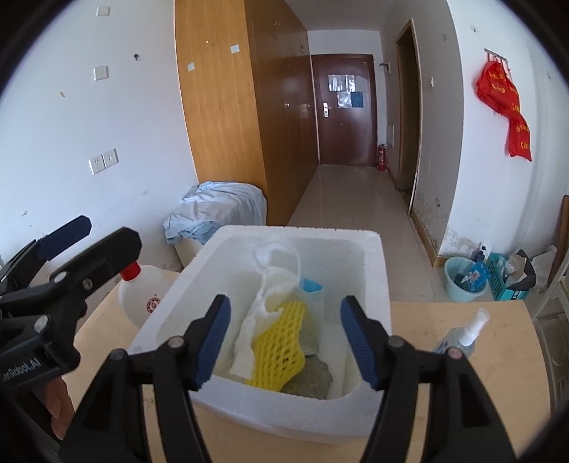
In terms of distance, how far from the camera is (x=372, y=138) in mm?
3164

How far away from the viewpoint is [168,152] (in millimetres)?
1237

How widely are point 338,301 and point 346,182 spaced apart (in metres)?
2.900

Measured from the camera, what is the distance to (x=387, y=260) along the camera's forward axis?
1480mm

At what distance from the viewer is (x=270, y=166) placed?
59.98 inches

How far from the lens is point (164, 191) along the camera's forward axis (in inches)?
49.81

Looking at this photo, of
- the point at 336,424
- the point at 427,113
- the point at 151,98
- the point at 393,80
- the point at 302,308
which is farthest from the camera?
the point at 393,80

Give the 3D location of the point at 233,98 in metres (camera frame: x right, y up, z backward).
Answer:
(-0.340, 0.935, -1.162)

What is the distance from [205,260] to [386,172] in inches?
141.57

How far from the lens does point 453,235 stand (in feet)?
3.810

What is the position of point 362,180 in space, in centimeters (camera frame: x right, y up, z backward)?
(108.9, 87.6, -288.1)

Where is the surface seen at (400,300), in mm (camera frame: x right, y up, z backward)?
(703, -352, -1173)

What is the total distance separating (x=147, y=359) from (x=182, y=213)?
1383 millimetres

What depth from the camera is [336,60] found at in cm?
252.4

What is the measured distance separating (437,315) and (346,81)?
12.238 ft

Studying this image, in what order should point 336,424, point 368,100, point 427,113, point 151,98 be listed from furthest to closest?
point 368,100 > point 427,113 > point 151,98 > point 336,424

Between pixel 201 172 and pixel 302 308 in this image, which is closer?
pixel 302 308

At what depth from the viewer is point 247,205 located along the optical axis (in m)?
1.359

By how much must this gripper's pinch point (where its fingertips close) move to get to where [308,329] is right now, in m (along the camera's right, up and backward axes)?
(0.023, -0.054, -0.087)

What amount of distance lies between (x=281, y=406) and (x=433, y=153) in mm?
1830

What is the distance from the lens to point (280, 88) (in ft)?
5.028

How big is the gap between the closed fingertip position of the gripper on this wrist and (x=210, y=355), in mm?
61

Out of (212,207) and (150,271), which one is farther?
(212,207)

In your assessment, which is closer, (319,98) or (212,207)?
(212,207)

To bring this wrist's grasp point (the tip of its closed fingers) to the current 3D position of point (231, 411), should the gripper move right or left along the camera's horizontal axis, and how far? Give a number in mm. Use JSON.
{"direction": "left", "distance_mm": 29}

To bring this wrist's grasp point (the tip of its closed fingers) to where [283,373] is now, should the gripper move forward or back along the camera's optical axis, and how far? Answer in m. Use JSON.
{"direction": "forward", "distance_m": 0.032}

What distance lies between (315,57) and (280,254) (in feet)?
12.690
